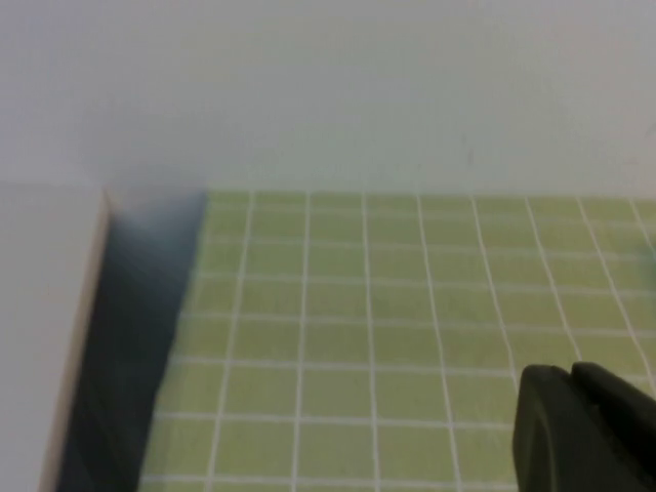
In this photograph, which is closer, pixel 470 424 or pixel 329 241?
pixel 470 424

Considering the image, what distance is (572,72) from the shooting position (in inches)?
19.23

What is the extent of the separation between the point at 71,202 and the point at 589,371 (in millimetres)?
567

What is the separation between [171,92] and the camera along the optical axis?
50.8 cm

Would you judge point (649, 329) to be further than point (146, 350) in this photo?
No

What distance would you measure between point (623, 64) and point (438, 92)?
14.2 cm

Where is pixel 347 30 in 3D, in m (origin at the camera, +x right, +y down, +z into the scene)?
(0.018, -0.167, 0.463)

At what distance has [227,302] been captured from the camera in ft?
1.621

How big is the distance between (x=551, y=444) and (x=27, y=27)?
1.657 feet

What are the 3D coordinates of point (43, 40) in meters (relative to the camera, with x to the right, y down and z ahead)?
(-0.216, -0.165, 0.480)

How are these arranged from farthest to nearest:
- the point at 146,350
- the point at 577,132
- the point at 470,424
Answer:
the point at 146,350 > the point at 577,132 > the point at 470,424

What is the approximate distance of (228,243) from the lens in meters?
0.543

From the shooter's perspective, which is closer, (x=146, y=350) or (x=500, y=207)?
(x=500, y=207)

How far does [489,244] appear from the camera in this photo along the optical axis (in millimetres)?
560

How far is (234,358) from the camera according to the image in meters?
0.456

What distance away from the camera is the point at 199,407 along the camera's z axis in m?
0.425

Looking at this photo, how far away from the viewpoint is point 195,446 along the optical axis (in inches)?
15.91

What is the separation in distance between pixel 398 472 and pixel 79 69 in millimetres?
388

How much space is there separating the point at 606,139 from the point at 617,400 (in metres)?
0.501

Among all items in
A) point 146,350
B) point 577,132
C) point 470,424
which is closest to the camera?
point 470,424

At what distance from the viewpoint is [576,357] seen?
0.476 metres

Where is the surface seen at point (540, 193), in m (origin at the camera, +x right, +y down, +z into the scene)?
(0.203, -0.057, 0.584)

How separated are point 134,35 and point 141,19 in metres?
0.015
